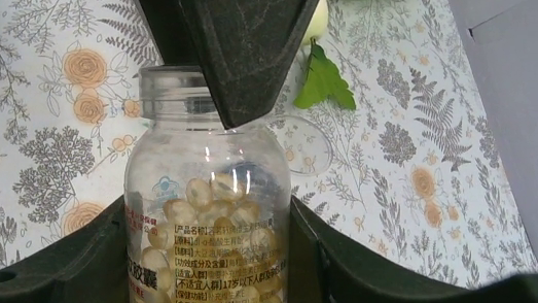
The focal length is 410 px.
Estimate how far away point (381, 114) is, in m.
0.517
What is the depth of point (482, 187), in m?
0.558
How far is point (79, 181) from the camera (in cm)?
34.3
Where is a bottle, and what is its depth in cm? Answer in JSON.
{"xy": [208, 190], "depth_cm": 10.1}
